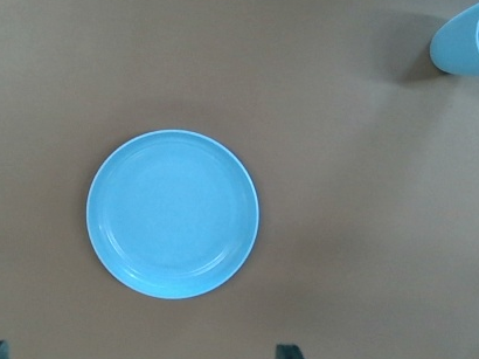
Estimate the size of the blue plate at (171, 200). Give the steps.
Physical size ≈ 20.1 cm
Opposite edges: (87, 213), (258, 213)
Size in pixels = 258 - 87 = 171 px
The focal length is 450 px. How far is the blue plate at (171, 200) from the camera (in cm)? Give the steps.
Depth = focal length * physical size / size in pixels = 450 * 20.1 / 171 = 52.9 cm
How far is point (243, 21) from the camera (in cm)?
50.7
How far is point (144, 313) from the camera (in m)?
0.565
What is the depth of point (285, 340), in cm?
56.7
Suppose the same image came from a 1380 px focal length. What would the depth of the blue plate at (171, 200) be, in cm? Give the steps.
Depth = focal length * physical size / size in pixels = 1380 * 20.1 / 171 = 162.2 cm
